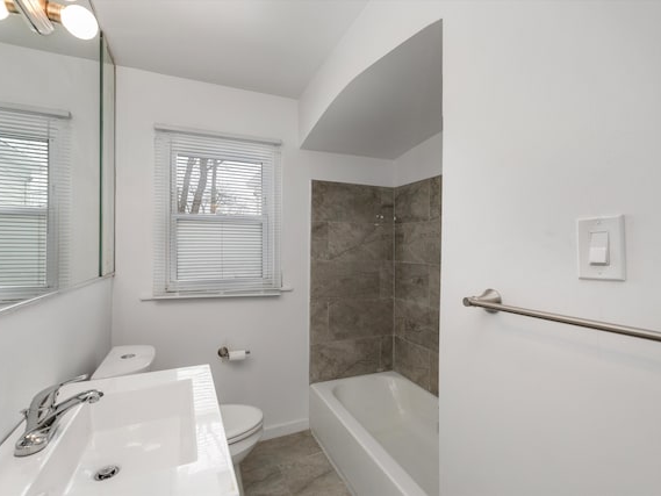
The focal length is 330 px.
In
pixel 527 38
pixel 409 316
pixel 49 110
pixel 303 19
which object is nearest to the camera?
pixel 527 38

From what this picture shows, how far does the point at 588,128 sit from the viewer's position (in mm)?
680

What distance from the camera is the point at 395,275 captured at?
2.68m

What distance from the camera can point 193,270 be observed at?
2179 mm

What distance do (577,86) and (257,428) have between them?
6.17ft

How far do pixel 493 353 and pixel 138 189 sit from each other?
2.11m

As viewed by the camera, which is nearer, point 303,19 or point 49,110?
point 49,110

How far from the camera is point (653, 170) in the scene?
0.58 m

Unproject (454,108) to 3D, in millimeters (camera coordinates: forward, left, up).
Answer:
(1045, -403, 450)

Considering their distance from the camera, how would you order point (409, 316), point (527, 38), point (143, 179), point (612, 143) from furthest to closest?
point (409, 316) → point (143, 179) → point (527, 38) → point (612, 143)

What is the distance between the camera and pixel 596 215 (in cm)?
67

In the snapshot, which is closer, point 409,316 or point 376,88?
point 376,88

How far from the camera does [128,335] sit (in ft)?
6.66

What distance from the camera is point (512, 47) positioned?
2.78 feet

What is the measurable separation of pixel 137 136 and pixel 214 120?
1.58 feet

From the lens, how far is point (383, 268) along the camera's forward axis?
267 cm

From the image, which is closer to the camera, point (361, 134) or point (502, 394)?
point (502, 394)

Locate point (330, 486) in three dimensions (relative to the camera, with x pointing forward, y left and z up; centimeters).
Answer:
(188, 0, -138)

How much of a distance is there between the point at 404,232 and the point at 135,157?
6.30 ft

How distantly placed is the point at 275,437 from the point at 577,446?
212cm

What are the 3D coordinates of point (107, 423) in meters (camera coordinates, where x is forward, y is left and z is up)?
(1.05, 0.71, -0.56)

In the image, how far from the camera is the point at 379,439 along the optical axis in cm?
224

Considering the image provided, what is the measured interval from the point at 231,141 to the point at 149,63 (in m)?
0.63
